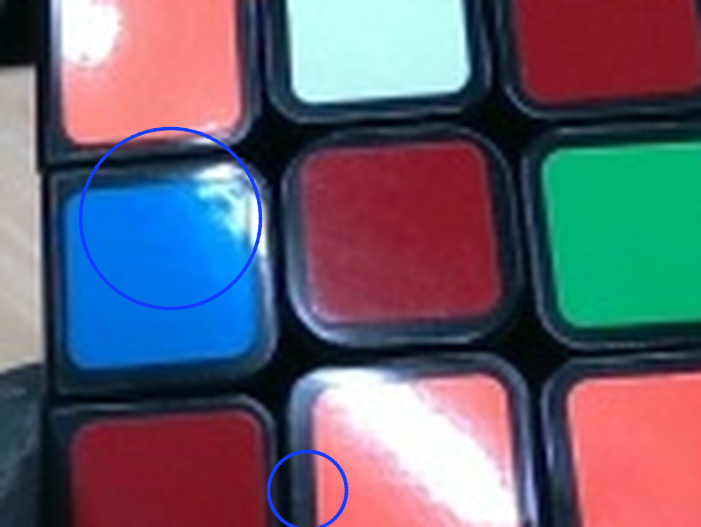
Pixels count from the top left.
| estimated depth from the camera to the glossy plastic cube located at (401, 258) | 89 mm. |
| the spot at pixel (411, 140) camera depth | 91 mm. |
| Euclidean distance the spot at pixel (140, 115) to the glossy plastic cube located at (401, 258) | 24 mm. |
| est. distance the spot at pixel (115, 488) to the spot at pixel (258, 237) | 23 mm. |
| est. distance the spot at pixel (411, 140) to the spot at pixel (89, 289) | 28 mm. |
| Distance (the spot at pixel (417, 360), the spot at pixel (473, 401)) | 5 mm. |
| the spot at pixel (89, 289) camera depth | 88 mm. |
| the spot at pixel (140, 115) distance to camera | 92 mm. |
